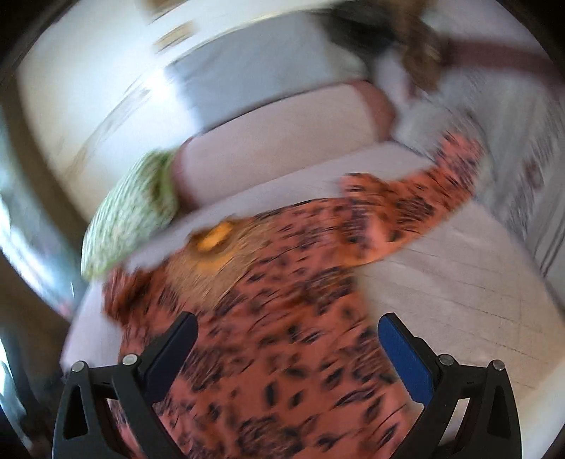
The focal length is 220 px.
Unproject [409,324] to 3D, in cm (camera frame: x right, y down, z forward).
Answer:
(13.7, 8.7, 19.9)

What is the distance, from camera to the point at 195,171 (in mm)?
608

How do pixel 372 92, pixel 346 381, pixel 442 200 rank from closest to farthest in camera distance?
1. pixel 346 381
2. pixel 442 200
3. pixel 372 92

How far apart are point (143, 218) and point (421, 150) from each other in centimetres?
80.3

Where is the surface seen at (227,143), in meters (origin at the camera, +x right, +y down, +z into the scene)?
(-0.167, -0.297, 0.573)

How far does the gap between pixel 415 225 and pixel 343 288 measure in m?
0.150

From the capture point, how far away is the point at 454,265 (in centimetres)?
22.2

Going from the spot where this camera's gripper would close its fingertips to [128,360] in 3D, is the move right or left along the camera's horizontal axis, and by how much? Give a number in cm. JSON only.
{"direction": "left", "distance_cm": 6.1}

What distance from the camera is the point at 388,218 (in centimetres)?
29.2

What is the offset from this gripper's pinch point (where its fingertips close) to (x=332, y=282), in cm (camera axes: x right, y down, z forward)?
(6.0, 1.3, 14.4)

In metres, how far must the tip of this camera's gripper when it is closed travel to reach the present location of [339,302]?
0.141

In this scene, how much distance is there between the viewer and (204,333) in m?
0.284

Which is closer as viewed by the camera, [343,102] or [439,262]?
[439,262]

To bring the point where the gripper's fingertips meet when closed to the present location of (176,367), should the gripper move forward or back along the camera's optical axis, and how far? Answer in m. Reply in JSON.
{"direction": "back", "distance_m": 0.053}

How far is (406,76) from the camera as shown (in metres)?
0.419

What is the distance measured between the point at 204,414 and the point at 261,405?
0.077m

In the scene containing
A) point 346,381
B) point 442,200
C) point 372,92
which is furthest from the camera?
point 372,92

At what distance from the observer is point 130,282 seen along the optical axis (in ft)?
1.336

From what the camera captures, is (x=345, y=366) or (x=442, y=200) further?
(x=442, y=200)

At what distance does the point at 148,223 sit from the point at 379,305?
0.670 m

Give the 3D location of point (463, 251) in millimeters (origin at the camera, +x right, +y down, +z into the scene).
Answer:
(249, 10, 227)

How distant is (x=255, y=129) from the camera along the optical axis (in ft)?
1.823

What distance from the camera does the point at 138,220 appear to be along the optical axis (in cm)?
57.6

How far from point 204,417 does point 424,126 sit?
695 millimetres

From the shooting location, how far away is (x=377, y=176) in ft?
1.424

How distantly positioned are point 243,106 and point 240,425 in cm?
77.1

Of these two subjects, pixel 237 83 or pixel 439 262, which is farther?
pixel 237 83
